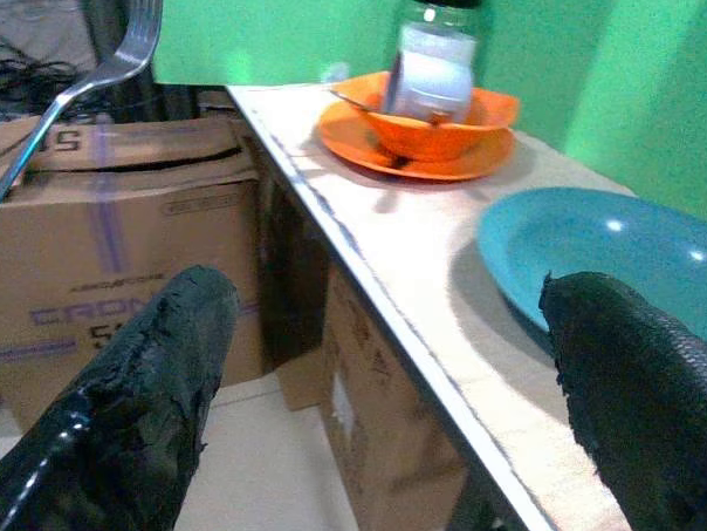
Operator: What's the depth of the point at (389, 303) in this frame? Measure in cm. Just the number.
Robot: 31
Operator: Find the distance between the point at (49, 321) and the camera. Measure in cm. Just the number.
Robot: 76
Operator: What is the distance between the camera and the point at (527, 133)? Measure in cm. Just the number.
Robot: 59
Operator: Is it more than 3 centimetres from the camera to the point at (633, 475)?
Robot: yes
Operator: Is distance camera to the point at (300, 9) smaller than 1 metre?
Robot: yes
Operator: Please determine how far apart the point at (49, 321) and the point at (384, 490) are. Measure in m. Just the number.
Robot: 0.59
